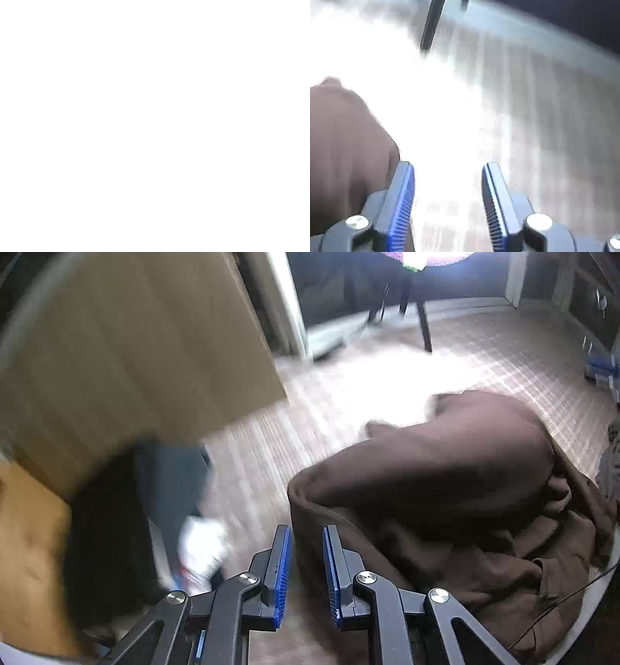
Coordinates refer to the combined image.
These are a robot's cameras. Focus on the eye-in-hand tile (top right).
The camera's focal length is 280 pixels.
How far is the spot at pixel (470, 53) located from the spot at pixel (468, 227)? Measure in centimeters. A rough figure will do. 30
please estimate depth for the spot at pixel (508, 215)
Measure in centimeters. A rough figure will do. 9
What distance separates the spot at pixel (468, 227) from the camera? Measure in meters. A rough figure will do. 0.32
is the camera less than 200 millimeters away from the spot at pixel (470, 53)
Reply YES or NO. NO
